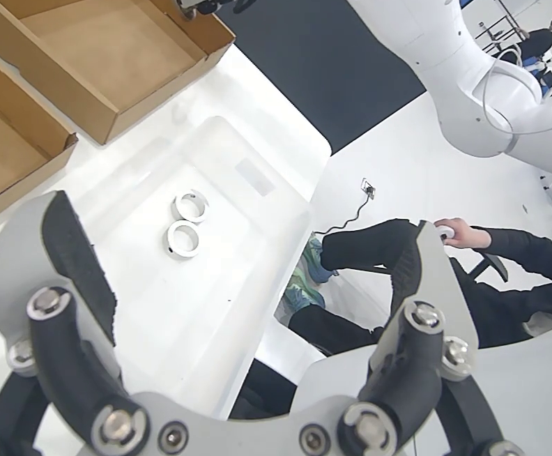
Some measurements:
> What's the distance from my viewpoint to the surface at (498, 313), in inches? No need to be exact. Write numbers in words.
forty-two inches
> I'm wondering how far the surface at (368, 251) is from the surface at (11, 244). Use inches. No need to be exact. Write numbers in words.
fifty-one inches
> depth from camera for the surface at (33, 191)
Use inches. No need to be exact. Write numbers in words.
thirteen inches
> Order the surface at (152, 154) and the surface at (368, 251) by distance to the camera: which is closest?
the surface at (152, 154)
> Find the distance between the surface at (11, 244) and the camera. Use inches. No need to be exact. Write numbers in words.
three inches
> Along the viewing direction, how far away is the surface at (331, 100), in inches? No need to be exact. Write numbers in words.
forty-eight inches
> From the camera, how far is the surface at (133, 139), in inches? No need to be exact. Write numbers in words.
seventeen inches
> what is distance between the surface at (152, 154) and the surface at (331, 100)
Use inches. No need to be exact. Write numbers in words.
thirty-seven inches
